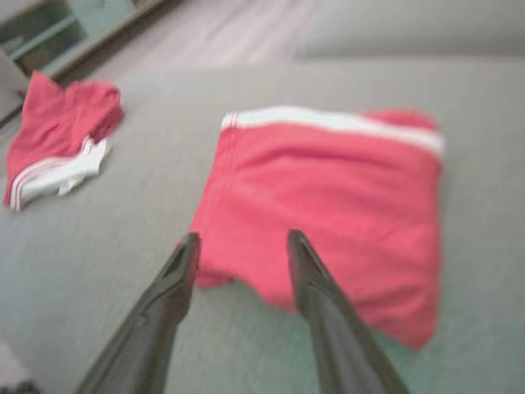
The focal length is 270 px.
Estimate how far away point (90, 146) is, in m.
0.37
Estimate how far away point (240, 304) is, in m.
0.19
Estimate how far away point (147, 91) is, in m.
0.46
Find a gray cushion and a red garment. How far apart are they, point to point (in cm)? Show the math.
Gray cushion: at (60, 261), depth ≈ 27.9 cm
Red garment: at (328, 174), depth ≈ 17.2 cm
Gap in the image plane ≈ 25.4 cm
Depth gap = 27.9 − 17.2 = 10.7 cm
Total distance = √(gap in the image plane² + depth gap²) = √(25.4² + 10.7²) = 27.6 cm
